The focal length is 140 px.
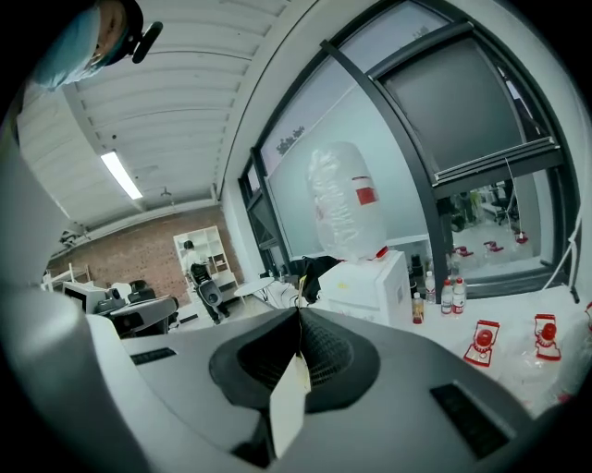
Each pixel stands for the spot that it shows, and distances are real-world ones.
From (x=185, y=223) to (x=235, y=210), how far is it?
1769mm

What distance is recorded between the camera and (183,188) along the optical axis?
2949mm

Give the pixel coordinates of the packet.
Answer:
(289, 402)

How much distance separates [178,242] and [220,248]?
1154mm

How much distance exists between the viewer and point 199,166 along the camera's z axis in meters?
2.51

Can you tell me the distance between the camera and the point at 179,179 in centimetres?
255.1

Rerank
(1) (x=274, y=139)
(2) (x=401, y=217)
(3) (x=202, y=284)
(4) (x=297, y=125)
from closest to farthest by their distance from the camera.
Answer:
1. (2) (x=401, y=217)
2. (4) (x=297, y=125)
3. (1) (x=274, y=139)
4. (3) (x=202, y=284)

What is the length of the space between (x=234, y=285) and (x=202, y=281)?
50.93 inches

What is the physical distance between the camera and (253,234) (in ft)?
10.34

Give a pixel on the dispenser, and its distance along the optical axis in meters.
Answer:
(370, 291), 0.466 meters

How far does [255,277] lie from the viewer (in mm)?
3007

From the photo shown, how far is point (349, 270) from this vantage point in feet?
1.94

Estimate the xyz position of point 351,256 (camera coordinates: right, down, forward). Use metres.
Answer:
(0.222, 0.077, 0.543)

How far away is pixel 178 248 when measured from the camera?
3.01 meters

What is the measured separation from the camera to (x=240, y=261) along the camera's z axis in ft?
12.25

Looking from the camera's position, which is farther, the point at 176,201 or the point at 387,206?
the point at 176,201

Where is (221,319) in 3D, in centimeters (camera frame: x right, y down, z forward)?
(-165.5, 181.2, 260.6)

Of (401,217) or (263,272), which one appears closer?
(401,217)

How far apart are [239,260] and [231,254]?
30.7 centimetres
